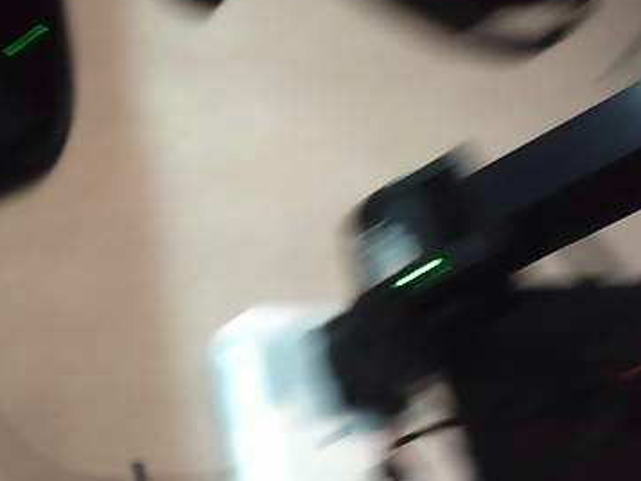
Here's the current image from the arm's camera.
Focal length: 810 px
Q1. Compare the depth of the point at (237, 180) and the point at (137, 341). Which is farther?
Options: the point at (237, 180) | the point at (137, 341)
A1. the point at (237, 180)

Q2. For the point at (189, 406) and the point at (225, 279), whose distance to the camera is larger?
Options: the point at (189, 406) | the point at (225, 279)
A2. the point at (225, 279)

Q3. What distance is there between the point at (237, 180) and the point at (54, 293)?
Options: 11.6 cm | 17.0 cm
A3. 17.0 cm

